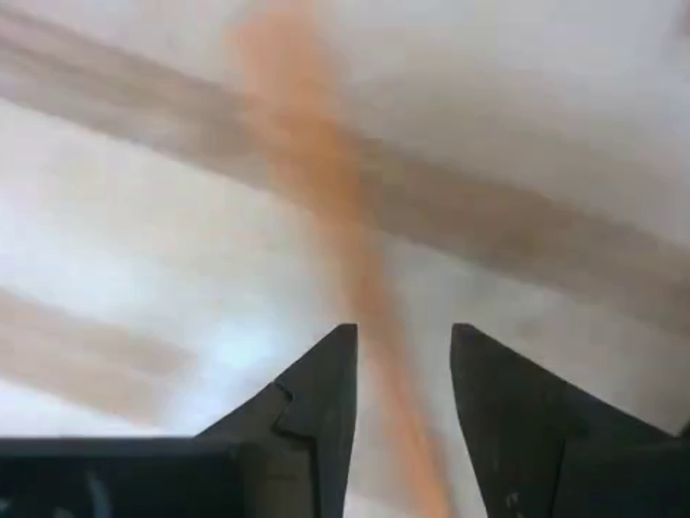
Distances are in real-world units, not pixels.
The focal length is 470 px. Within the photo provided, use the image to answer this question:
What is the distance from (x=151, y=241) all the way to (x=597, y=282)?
10.9 cm

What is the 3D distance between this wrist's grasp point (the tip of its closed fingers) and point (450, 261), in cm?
2.2

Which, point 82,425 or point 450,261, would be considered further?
point 82,425

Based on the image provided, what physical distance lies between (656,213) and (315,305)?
81mm

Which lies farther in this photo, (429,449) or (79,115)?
(429,449)

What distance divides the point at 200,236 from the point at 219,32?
1.83 inches

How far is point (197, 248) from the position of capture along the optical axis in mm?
118

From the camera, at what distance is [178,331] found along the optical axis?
0.428 feet

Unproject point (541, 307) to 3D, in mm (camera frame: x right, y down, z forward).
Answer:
(48, 12, 113)

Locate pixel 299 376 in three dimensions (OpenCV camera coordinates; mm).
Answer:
(-7, 19, 77)

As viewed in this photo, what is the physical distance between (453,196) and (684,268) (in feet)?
0.184

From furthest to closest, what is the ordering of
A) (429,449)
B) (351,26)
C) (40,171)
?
(429,449), (40,171), (351,26)

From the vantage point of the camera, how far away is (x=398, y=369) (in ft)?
0.416

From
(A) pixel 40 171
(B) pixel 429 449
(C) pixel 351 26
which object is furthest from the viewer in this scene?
(B) pixel 429 449

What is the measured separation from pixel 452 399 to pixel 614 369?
4.3cm

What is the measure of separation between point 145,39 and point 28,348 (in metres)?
0.099

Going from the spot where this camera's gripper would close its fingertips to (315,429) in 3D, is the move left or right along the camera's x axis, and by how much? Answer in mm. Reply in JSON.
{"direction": "left", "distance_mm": 18}

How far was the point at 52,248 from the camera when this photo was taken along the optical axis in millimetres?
123

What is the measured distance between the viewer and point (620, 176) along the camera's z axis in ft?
0.317

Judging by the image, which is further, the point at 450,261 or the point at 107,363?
the point at 107,363

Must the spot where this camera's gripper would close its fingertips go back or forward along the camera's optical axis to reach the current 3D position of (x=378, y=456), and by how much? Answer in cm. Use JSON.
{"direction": "forward", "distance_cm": 3.4}

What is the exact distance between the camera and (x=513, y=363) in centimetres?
8.2

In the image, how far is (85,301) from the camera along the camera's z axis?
0.130 metres

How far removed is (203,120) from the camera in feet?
0.339

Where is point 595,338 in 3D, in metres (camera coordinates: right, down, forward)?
(0.063, 0.020, 0.115)

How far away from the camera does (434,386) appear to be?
12.8 cm

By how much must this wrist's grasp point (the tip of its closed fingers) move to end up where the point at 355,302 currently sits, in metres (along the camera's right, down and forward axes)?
(-0.011, -0.008, 0.010)
